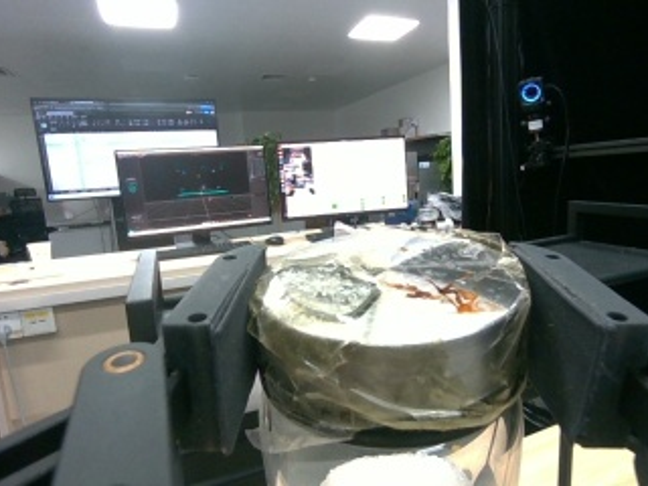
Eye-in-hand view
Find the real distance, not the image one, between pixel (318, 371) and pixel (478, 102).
4.4 ft.
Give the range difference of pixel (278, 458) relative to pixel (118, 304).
-4.2 ft.
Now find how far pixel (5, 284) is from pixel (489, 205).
4.8 ft.
